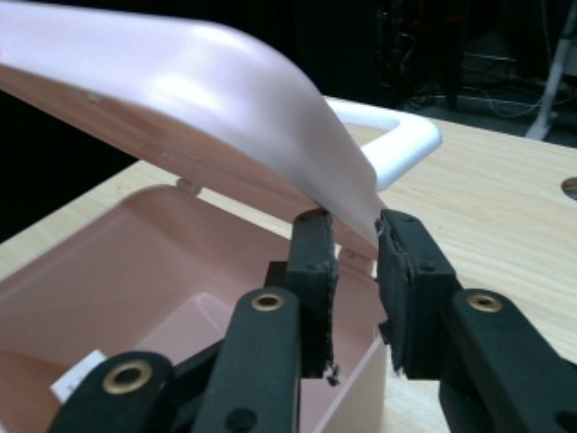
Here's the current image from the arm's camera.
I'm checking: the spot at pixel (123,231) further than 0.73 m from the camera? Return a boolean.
False

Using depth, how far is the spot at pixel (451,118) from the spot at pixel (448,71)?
0.21 m.

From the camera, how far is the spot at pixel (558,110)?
1.63 m.

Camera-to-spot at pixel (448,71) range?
1.67 m.

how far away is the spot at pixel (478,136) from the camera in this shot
0.52 m.

